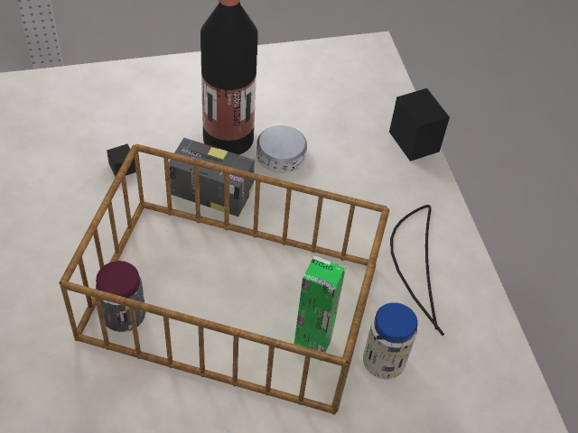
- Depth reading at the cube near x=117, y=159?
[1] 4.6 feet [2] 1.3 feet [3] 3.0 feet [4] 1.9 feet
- [1]
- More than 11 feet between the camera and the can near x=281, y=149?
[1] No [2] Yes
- [1]
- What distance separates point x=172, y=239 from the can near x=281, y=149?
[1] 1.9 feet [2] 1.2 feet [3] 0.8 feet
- [3]
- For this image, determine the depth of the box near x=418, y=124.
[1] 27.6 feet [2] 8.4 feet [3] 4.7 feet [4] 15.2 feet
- [3]
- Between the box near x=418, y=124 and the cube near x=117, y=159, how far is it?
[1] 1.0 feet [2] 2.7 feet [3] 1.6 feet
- [3]
